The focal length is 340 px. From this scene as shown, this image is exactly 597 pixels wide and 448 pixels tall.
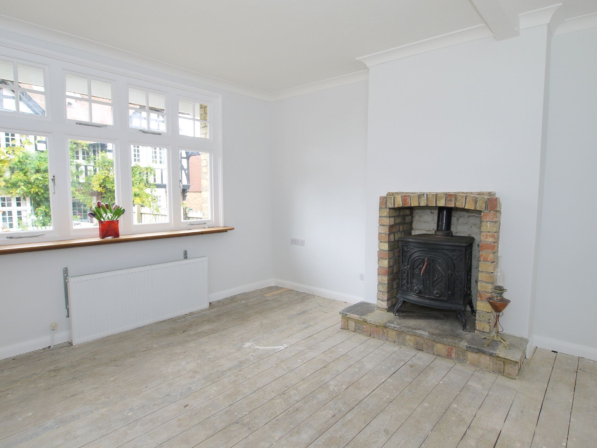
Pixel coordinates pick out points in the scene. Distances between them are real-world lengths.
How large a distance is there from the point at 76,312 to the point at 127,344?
529 mm

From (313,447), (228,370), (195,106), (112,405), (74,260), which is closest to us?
(313,447)

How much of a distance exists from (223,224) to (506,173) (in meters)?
3.17

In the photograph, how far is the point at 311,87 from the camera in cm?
444

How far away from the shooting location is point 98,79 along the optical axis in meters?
3.35

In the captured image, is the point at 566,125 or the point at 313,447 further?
the point at 566,125

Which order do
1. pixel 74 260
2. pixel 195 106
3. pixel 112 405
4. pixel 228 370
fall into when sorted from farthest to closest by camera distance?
pixel 195 106 → pixel 74 260 → pixel 228 370 → pixel 112 405

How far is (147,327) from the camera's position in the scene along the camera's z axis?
3513 mm

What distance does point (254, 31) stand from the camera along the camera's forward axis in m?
2.93

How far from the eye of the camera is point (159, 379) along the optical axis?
253 cm

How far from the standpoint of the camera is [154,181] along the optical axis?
150 inches

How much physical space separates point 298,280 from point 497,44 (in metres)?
3.44

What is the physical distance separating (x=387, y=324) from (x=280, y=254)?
7.43 feet

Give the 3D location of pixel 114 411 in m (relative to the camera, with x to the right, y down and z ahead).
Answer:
(-1.16, 1.18, 2.15)

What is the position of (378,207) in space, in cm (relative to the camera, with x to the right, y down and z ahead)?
(82, -17, 357)

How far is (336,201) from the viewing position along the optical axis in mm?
4351

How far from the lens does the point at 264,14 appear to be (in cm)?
266

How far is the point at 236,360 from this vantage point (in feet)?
9.23

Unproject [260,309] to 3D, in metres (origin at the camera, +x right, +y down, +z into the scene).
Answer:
(-0.44, 1.00, 4.04)

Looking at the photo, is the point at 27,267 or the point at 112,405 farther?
the point at 27,267

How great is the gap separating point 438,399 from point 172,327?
254 centimetres

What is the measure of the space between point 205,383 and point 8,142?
258 centimetres

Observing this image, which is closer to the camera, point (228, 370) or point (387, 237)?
point (228, 370)
